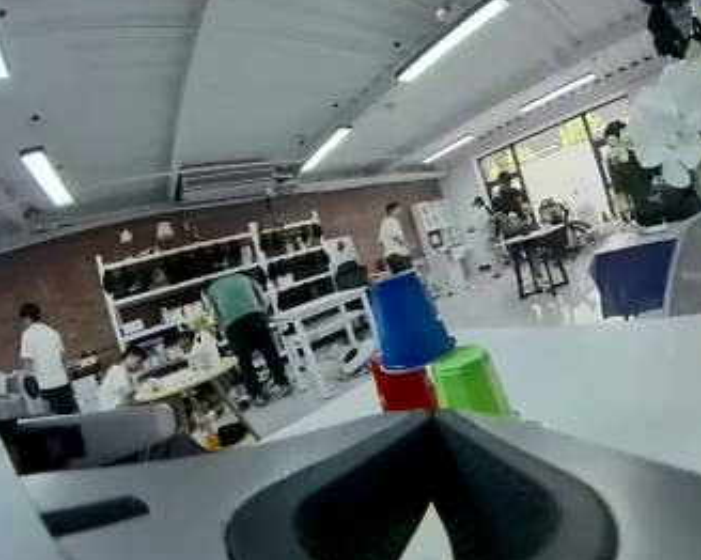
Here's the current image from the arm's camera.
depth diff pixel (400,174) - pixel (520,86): 5.1 feet.
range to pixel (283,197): 16.5 feet.
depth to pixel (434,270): 15.8 feet.
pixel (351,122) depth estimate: 12.2 feet.
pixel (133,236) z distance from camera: 13.4 feet.
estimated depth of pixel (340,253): 16.9 feet.
